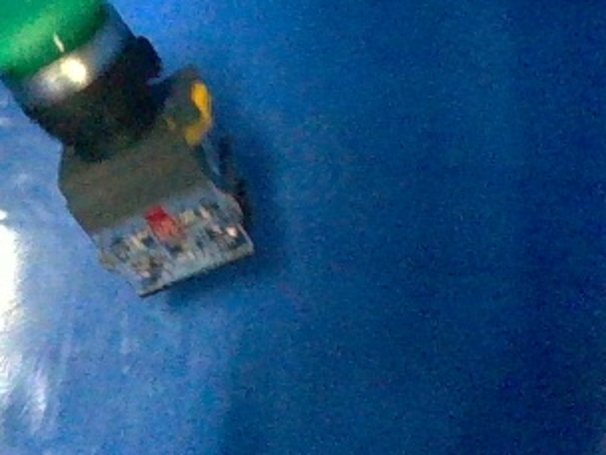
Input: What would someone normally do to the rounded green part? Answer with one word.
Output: Press
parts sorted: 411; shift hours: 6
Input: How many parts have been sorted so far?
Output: 411 parts
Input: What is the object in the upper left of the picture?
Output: It looks like a push-button switch with a green cap.
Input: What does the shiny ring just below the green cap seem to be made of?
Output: Shiny silvery metal, or something like it
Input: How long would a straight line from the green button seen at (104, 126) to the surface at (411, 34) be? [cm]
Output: 12.5
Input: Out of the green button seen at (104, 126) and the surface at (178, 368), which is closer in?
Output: green button seen at (104, 126)
